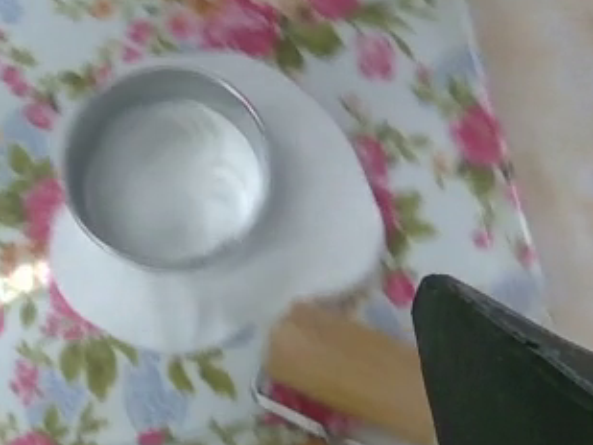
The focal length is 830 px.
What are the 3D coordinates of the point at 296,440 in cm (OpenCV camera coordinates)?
(-0.1, 8.0, 31.1)

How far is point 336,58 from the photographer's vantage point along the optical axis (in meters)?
0.33

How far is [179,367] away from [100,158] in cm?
8.3

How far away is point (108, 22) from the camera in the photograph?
31.9 cm

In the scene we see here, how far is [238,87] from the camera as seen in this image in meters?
0.32

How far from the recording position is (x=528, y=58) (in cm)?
34.6

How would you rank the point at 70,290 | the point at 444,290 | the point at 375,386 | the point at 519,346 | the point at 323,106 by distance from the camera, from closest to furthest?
the point at 519,346 → the point at 444,290 → the point at 375,386 → the point at 70,290 → the point at 323,106

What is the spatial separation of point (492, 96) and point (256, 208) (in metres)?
0.11

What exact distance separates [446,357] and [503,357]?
24mm

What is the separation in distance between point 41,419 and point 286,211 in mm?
118

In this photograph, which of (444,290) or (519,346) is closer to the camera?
(519,346)

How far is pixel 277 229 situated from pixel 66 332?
0.09 metres

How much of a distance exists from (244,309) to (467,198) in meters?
0.10

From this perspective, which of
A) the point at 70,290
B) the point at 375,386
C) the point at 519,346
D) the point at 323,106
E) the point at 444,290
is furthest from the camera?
the point at 323,106

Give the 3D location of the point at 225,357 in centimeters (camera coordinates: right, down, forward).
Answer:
(-2.7, 5.0, 30.9)

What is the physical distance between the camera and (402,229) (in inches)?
12.82

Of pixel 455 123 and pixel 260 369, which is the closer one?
pixel 260 369

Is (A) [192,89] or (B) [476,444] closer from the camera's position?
(B) [476,444]

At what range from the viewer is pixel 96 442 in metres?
0.30

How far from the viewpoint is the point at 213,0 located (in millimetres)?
327

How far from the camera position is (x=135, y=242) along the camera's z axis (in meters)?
0.30

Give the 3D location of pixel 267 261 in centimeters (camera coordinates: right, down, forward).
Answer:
(-1.2, 1.4, 30.9)

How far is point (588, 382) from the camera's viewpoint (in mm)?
103
